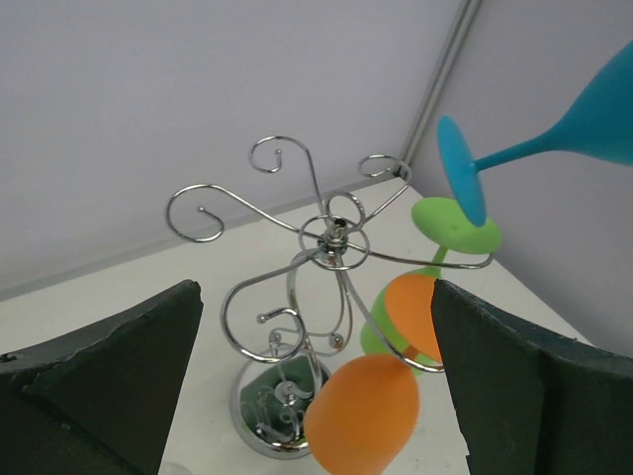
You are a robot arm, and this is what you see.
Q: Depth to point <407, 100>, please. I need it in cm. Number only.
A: 84.0
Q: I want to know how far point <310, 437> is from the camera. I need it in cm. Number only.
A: 32.1
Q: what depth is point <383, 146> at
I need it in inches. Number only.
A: 35.6
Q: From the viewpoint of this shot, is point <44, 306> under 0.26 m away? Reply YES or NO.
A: NO
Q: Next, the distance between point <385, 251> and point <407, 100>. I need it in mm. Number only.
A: 340
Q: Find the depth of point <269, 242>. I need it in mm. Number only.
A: 732
